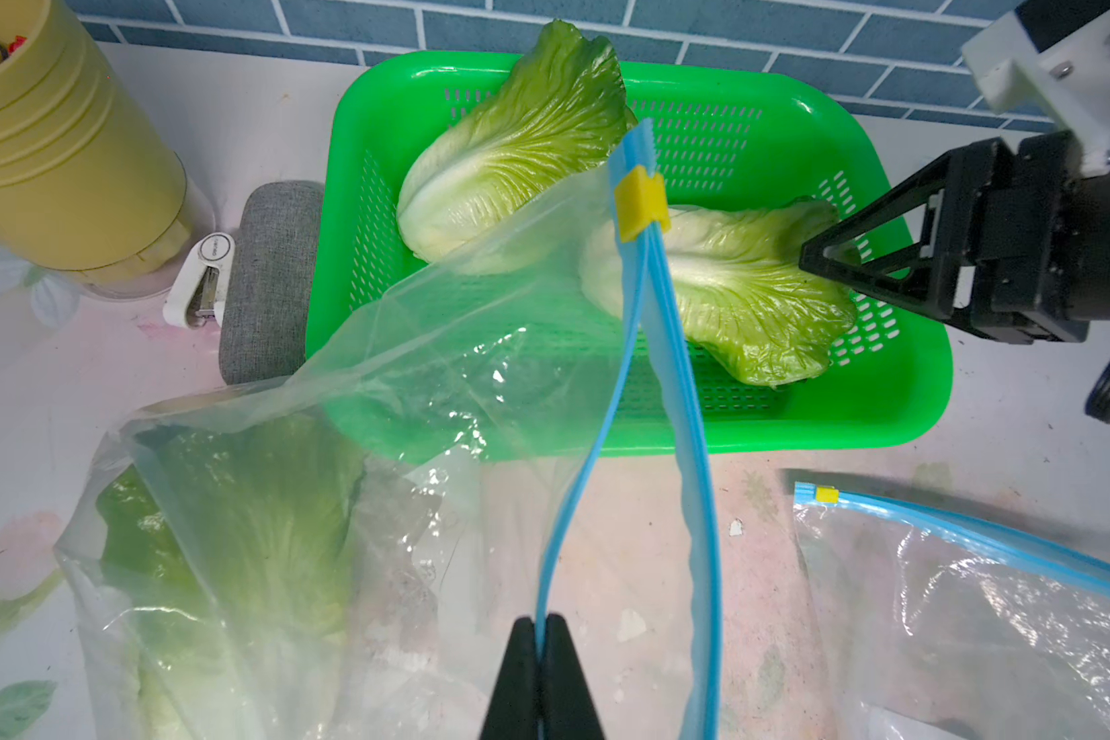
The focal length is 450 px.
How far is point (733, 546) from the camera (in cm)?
31.8
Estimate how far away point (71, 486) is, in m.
0.28
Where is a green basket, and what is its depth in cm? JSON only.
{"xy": [757, 142], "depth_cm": 34.7}
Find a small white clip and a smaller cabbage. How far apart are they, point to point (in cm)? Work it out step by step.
Small white clip: at (211, 254), depth: about 32.0 cm
Smaller cabbage: at (762, 312), depth: about 27.3 cm
Offset in the image plane: about 37.0 cm
Depth offset = 32.0 - 27.3 = 4.7 cm
Total distance = sqrt(offset in the image plane^2 + depth offset^2) = sqrt(37.0^2 + 4.7^2) = 37.3 cm
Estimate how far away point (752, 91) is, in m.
0.32
